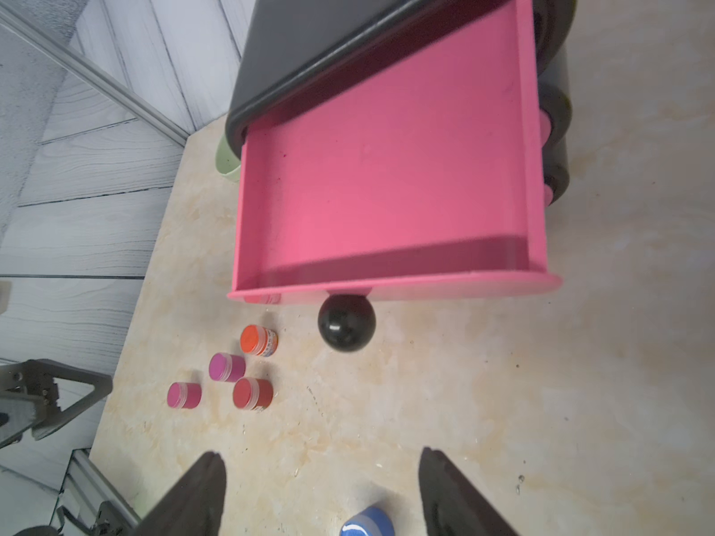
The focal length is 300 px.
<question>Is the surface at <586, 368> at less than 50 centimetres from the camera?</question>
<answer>Yes.</answer>
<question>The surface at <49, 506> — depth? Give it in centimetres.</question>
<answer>50.9 centimetres.</answer>
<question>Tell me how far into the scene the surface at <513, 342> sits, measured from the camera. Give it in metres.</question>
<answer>0.231 metres.</answer>
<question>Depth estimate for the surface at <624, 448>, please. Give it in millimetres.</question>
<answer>187 millimetres.</answer>
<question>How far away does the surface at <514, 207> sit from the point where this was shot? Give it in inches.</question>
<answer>5.3 inches.</answer>
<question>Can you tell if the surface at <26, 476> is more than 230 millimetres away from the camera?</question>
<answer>Yes.</answer>
